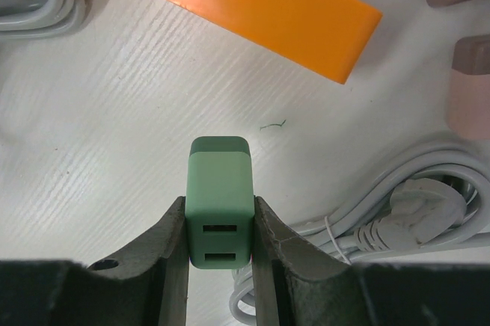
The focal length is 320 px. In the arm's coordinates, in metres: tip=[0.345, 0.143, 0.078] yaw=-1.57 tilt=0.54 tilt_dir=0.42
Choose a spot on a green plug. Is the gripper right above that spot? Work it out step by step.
Green plug: at (220, 194)
Going straight down, the gripper lands at: (220, 201)
Offset right in the picture ≈ 0.007 m
Offset up in the picture ≈ 0.018 m
Picture right, in the arm's axes = (cos(yaw), sin(yaw)) = (cos(-1.57), sin(-1.57)) = (0.001, -1.000)
Picture up, in the arm's axes = (-sin(yaw), cos(yaw)) = (1.000, 0.001)
Move = offset right × picture right + offset up × picture up = 0.007 × (0.001, -1.000) + 0.018 × (1.000, 0.001) = (0.018, -0.007) m
New position = tip + move = (0.345, 0.143) + (0.018, -0.007) = (0.363, 0.136) m
Length of the move = √(0.018² + (-0.007)²) = 0.019 m
Lined up (within 0.02 m)? 0.019 < 0.02, so yes
